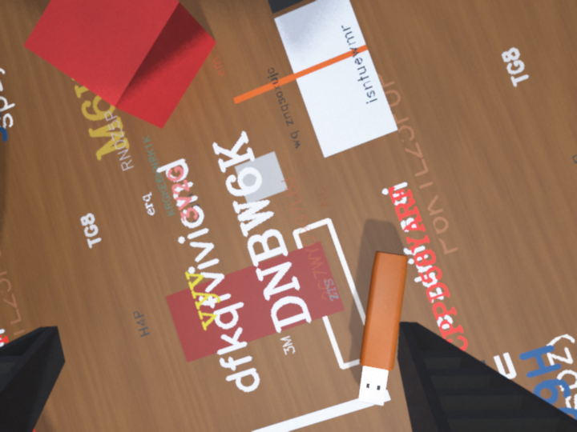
How far from the camera would you say the plug located at [381, 324] is? approximately 189 mm
Compute the norm of the vector from the plug located at [381, 324] to the block located at [125, 50]. approximately 119 mm
The spot at [24, 190] vs the spot at [144, 2]: how much deeper into the scene is the first? approximately 47 mm
Along the viewing direction, how far away is the spot at [67, 366]? approximately 219 mm
